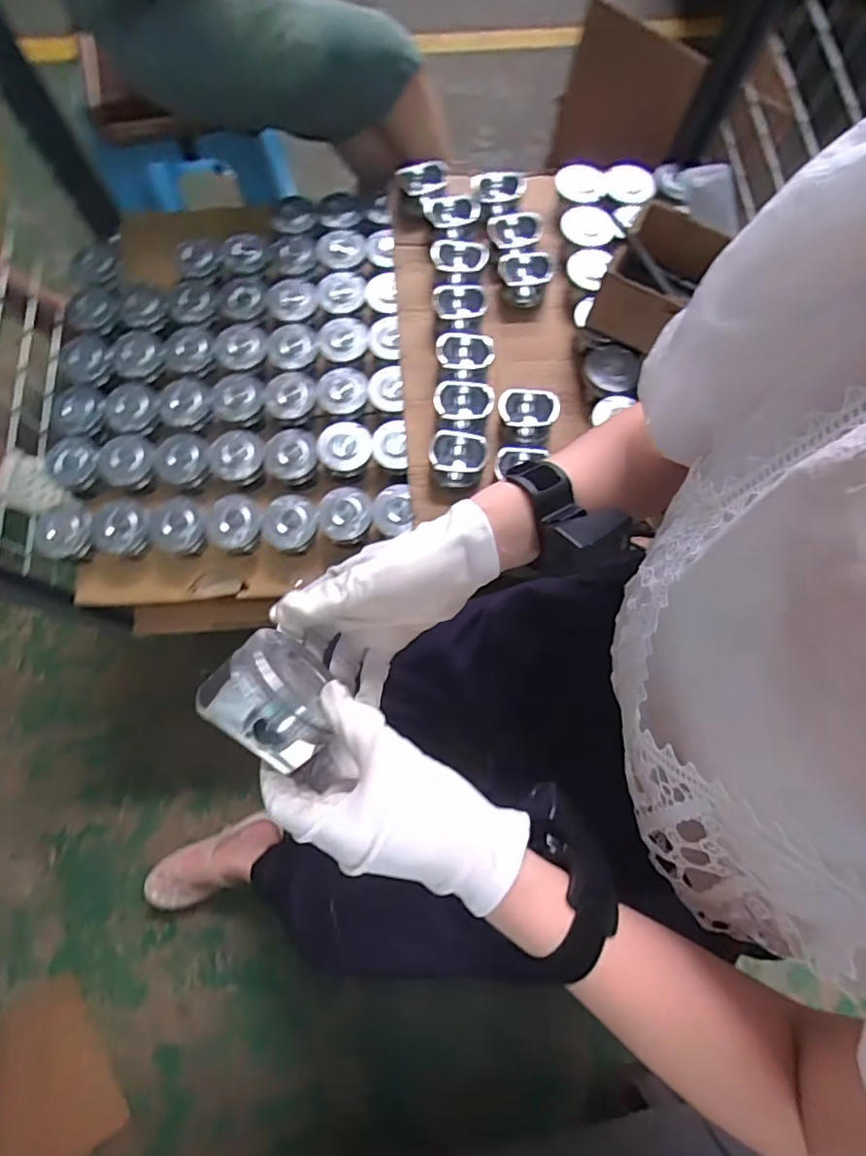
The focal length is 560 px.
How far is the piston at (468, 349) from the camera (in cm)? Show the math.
Edge pixels: (435, 351), (494, 351)
Real size ≈ 8.6 cm
Apparent size = 494 - 435 = 59 px
Distance from the camera = focal length * real size / apparent size = 560 * 8.6 / 59 = 81.6 cm
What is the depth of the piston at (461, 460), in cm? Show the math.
Edge pixels: (458, 430), (458, 490)
Real size ≈ 8.2 cm
Apparent size = 490 - 430 = 60 px
Distance from the camera = focal length * real size / apparent size = 560 * 8.2 / 60 = 76.5 cm
